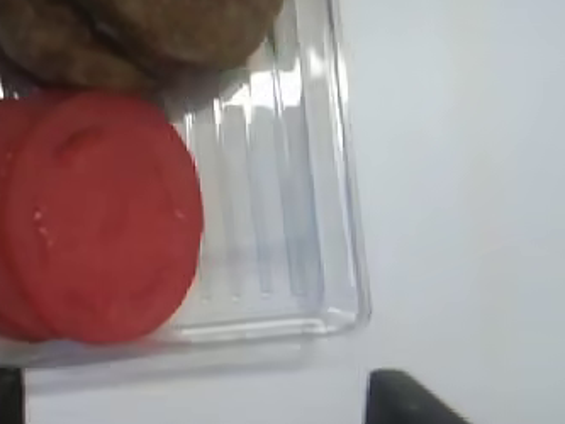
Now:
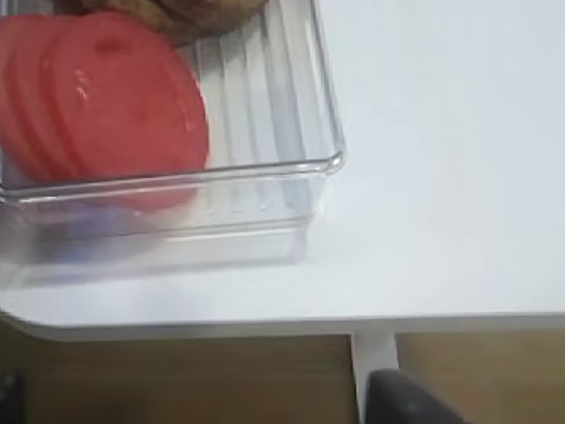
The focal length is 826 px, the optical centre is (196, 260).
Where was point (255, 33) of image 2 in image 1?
[260, 44]
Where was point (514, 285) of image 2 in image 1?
[545, 395]
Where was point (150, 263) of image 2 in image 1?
[138, 369]
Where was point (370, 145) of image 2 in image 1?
[396, 210]
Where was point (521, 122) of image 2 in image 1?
out of view
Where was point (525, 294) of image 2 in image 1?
[555, 406]
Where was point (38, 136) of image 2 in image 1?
out of view
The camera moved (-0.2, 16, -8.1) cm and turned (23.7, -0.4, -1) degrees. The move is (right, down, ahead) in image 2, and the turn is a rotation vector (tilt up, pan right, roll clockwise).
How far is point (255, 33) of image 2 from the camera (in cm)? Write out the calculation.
Same point in image 1: (260, 44)
Lens distortion: small
Corrected for the turn = (260, 44) rotated by (-23.7, 0.4, 1) degrees = (265, 393)
Parallax in y = 393 − 33 = 360 px
Pixels from centre = 393 − 260 = 133 px
Depth = (focal length × move down − pixels from centre × move ahead) / parallax = (826 × 16 − 133 × (-8.1)) / 360 = (13216 − (-1077.3)) / 360 = 14293.3 / 360 = 39.7 cm
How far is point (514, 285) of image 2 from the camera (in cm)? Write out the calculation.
Same point in image 1: (545, 395)
Lens distortion: small
Corrected for the turn = (545, 395) rotated by (-23.7, 0.4, 1) degrees = (609, 805)
Parallax in y = 805 − 285 = 520 px
Pixels from centre = 805 − 260 = 545 px
Depth = (focal length × move down − pixels from centre × move ahead) / parallax = (826 × 16 − 545 × (-8.1)) / 520 = (13216 − (-4414.5)) / 520 = 17630.5 / 520 = 33.9 cm
